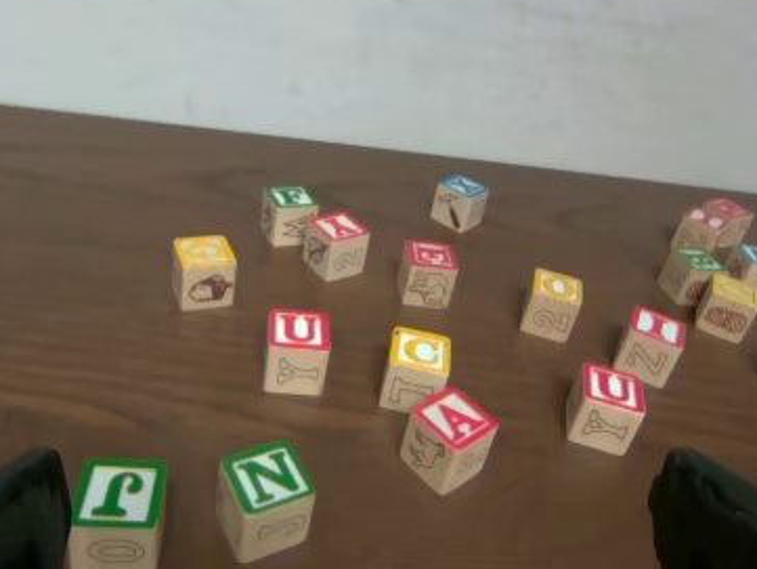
Q1. In a selfie-style mirrored version of this photo, is the yellow-faced cube at (204, 255) on the left side?
A1. no

Q2. If the yellow-faced cube at (204, 255) were pushed a little toward the right edge of the frame, would it get farther from the centre?
A2. no

Q3. If this photo were turned upside down, which would then appear lower in it: the yellow-faced cube at (204, 255) or the green-lettered cube at (269, 490)?
A3. the yellow-faced cube

